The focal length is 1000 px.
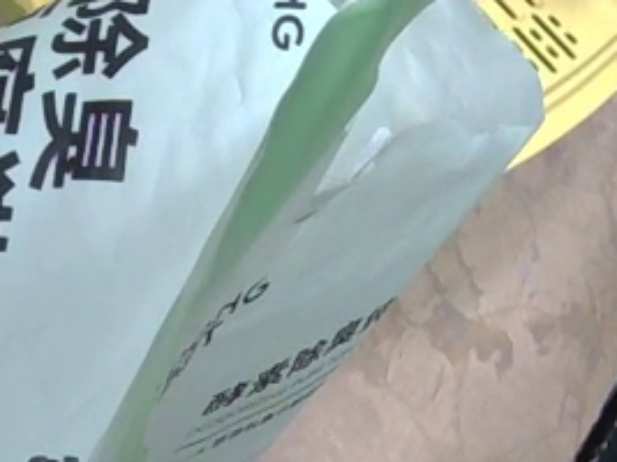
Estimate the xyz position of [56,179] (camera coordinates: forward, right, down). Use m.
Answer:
(0.210, -0.054, -0.011)

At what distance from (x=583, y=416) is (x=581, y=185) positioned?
0.123 meters

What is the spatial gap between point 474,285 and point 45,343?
326 millimetres

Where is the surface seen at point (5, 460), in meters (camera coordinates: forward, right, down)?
(0.191, -0.061, 0.046)

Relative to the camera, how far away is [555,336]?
51.0cm

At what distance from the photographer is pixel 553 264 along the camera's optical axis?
525 mm

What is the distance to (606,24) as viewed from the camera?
1.468 feet

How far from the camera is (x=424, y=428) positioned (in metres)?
0.458

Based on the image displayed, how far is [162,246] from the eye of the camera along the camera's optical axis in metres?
0.204

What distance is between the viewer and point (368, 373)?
0.455 m

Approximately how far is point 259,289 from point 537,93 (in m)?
0.078

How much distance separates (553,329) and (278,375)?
303 mm

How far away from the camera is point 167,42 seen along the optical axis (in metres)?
0.213

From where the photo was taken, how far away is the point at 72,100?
214mm

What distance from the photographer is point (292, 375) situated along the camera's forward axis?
0.242 metres

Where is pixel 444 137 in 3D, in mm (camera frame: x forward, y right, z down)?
(208, 26, -18)
